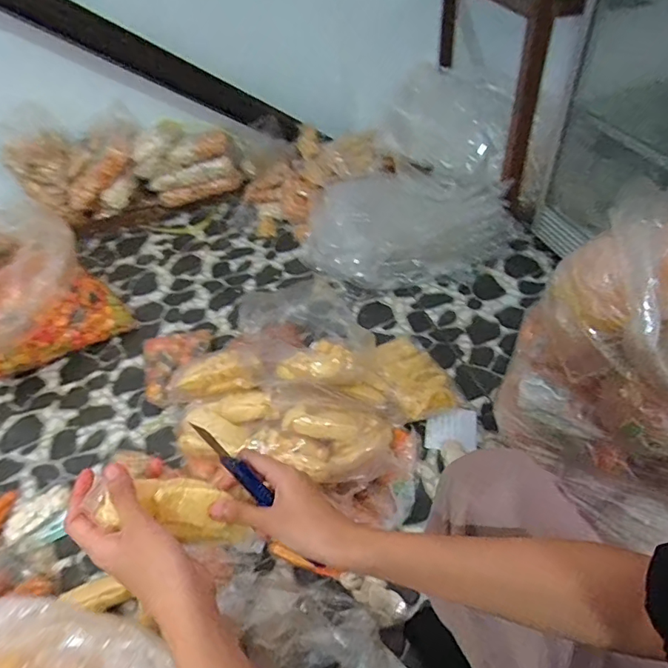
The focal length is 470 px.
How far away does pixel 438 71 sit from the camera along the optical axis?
43.86 inches

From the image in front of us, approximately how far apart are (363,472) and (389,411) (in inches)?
5.64

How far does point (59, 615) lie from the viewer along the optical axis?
15.34 inches

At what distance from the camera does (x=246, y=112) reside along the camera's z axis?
1252 mm

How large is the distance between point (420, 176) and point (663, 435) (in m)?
0.837

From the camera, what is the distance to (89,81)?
3.860 ft

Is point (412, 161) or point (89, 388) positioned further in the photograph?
point (412, 161)

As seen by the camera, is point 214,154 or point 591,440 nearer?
point 591,440

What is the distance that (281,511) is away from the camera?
364mm

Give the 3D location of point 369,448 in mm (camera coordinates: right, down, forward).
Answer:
(54, 176, 728)

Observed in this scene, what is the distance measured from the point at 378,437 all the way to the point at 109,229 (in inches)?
41.01

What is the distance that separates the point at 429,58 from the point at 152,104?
0.703 m

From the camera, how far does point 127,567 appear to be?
0.319m

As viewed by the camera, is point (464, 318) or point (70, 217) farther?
point (70, 217)

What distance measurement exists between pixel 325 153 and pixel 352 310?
46.6 cm

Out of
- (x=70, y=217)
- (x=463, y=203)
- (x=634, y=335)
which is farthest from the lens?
(x=70, y=217)

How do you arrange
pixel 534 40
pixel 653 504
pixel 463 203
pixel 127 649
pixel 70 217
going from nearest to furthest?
pixel 127 649 → pixel 653 504 → pixel 534 40 → pixel 463 203 → pixel 70 217

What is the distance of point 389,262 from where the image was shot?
112.8 centimetres

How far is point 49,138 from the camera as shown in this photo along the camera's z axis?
1236 mm

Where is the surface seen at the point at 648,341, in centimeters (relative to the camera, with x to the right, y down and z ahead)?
(30.2, 0.7, 45.5)

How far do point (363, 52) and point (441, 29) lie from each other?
23.0 centimetres

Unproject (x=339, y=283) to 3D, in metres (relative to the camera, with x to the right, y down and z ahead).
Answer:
(0.013, -0.119, 1.112)

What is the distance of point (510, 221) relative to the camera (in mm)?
1082
